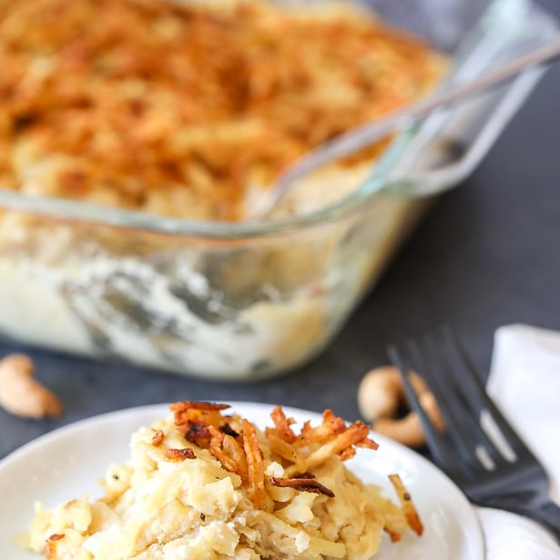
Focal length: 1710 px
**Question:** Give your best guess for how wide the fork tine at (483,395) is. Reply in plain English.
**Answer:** I'd put it at 0.4 cm.

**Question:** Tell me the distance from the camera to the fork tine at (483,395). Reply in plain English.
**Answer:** 53.9 cm from the camera.

